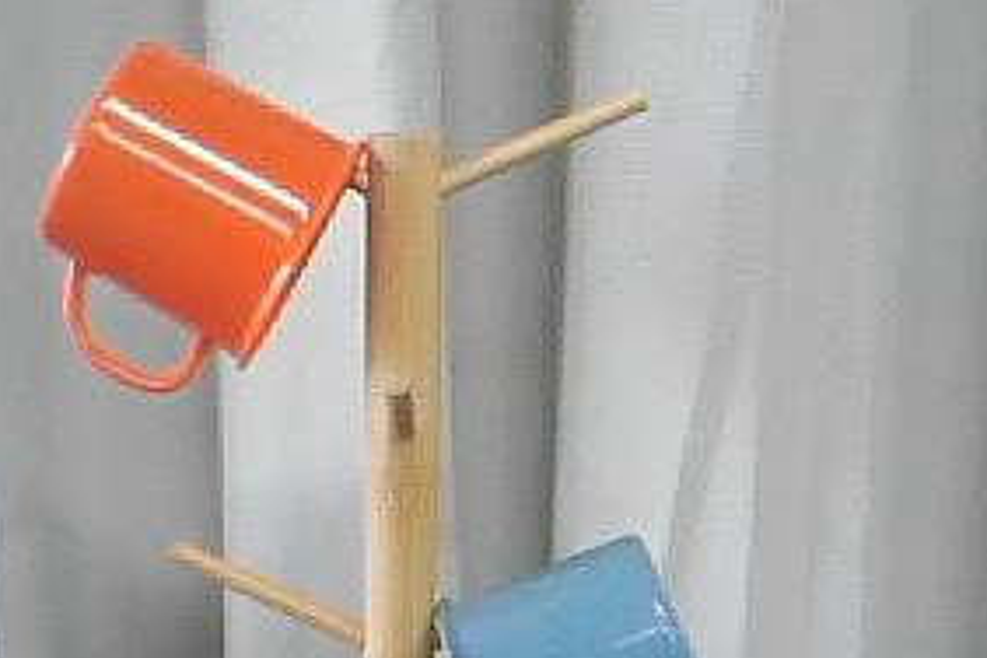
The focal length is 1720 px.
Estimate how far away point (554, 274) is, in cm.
66.8
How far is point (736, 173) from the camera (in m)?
0.612
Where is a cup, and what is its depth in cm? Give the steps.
Location: (194, 190)
Endpoints: (59, 170), (289, 288)
Span in the image = sqrt((289 - 59)^2 + (288 - 170)^2) = 259 px
Physical span: about 6.6 cm
Distance = focal length * physical span / span in the image = 1720 * 6.6 / 259 = 43.8 cm
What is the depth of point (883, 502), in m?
0.666
